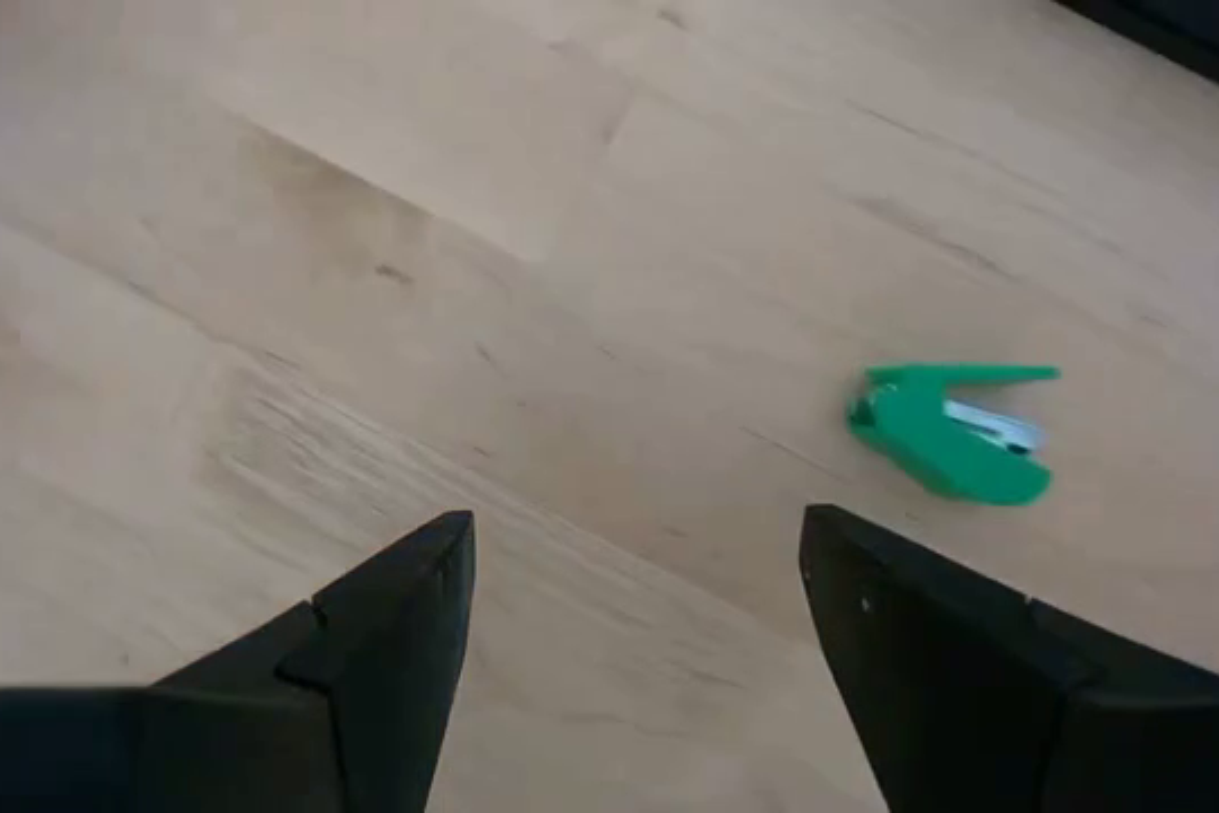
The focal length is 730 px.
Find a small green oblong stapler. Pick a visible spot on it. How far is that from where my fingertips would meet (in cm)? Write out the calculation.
Where the fingertips would meet: at (636, 535), depth ≈ 10.9 cm
Small green oblong stapler: at (956, 443), depth ≈ 14.9 cm
Forward = object depth - fingertip depth = 14.9 - 10.9 = 4.0 cm
Right of the fingertips ≈ 7.0 cm
Down from the fingertips ≈ -1.2 cm
Total distance = sqrt(forward^2 + right^2 + down^2) = sqrt(4.0^2 + 7.0^2 + (-1.2)^2) = 8.2 cm
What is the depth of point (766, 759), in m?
0.161
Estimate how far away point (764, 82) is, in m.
0.168
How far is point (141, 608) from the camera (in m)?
0.163
